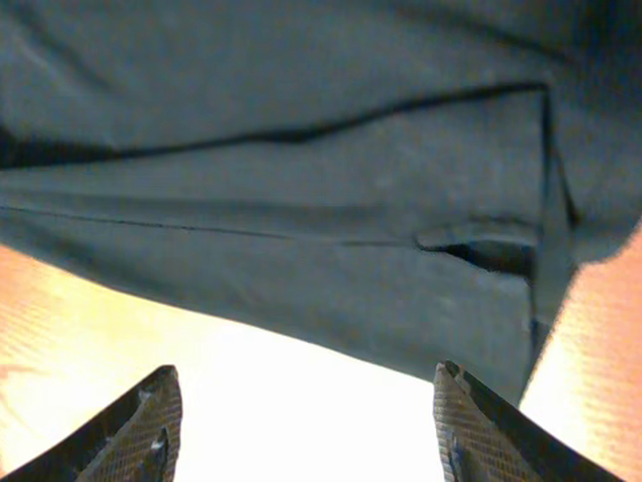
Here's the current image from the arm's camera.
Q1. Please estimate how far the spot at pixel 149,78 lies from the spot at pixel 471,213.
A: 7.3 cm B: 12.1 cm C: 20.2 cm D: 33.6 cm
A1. C

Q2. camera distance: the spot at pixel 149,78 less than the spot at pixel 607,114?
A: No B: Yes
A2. A

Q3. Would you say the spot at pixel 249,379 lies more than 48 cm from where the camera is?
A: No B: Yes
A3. A

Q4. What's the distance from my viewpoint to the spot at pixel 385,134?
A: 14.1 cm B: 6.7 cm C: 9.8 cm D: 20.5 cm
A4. D

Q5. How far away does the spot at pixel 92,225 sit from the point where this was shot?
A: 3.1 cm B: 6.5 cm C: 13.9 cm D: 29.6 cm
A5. D

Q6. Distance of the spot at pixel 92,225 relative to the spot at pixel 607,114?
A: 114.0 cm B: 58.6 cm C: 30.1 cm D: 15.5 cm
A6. C

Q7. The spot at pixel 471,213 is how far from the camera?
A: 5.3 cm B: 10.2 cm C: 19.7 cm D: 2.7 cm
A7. C

